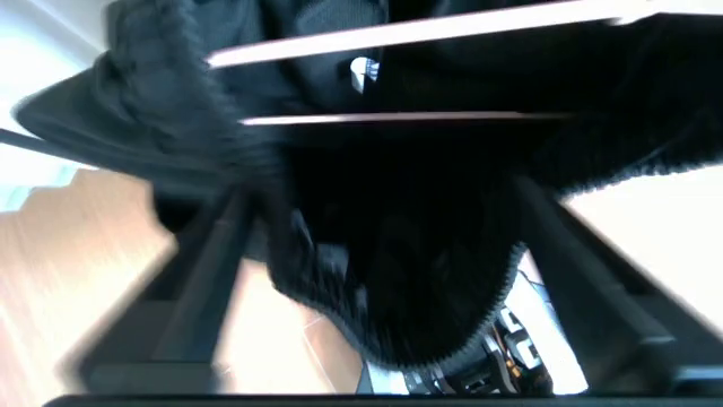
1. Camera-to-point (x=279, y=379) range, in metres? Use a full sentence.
Along the camera's viewing axis, point (x=279, y=379) is 1.15 m out.
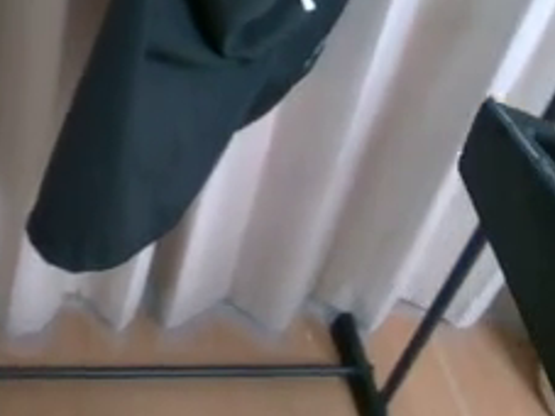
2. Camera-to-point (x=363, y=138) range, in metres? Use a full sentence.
Along the camera's viewing axis, point (x=363, y=138) is 1.26 m out.
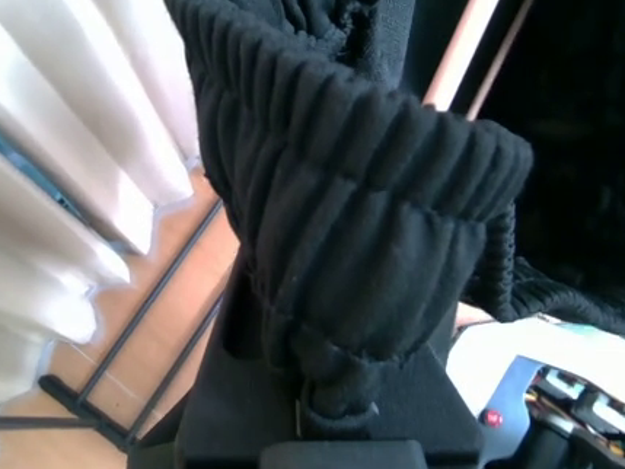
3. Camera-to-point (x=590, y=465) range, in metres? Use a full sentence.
Along the camera's viewing axis, point (x=590, y=465) is 0.90 m out.
